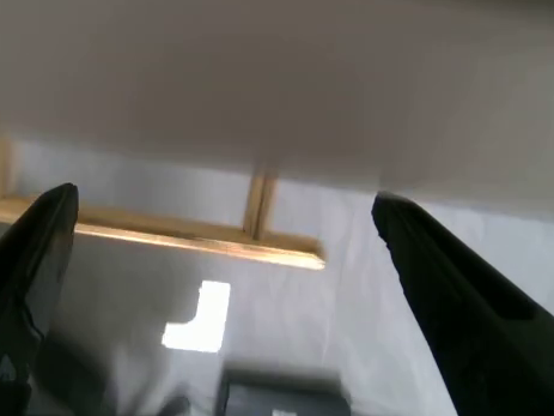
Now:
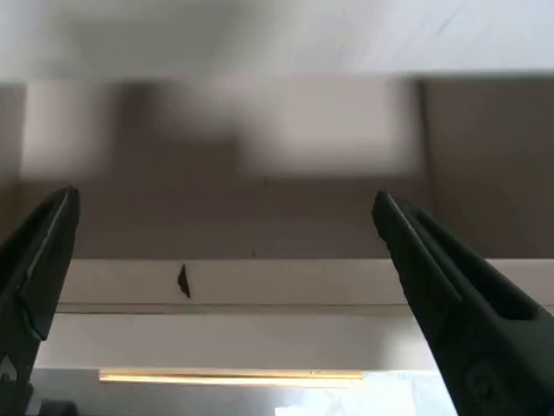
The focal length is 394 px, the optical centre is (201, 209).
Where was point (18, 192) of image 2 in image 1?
out of view
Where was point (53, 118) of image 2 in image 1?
out of view
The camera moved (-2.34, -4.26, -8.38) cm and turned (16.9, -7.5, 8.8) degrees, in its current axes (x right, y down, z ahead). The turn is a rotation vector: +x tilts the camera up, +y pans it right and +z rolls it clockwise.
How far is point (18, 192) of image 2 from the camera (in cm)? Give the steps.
Same point in image 1: out of view, so can't triangulate
Depth ≈ 28.8 cm
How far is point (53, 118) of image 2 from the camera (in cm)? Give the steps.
Same point in image 1: out of view, so can't triangulate
Depth ≈ 29.9 cm
